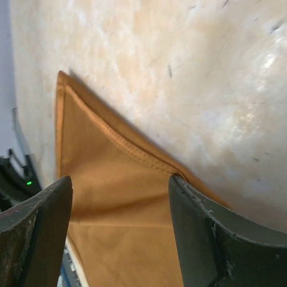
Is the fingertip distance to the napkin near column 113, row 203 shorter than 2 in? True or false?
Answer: False
